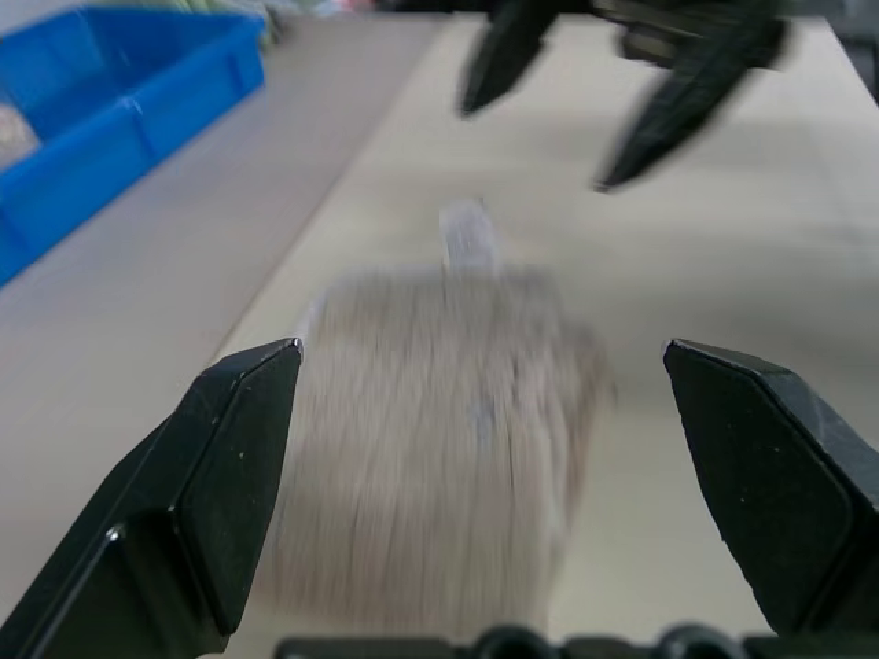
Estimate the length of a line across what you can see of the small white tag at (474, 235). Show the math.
True size ≈ 3.0 cm
Endpoints: (442, 240), (493, 233)
Size in the image = sqrt((493 - 442)^2 + (240 - 233)^2) = 51 px
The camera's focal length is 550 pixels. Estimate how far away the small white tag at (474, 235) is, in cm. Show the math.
Depth = focal length * true size / size in the image = 550 * 3.0 / 51 = 32.4 cm
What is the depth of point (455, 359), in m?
0.25
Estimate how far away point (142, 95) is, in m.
0.38
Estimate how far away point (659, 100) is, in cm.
15.3
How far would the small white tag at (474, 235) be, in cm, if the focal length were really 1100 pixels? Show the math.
Depth = focal length * true size / size in the image = 1100 * 3.0 / 51 = 64.7 cm
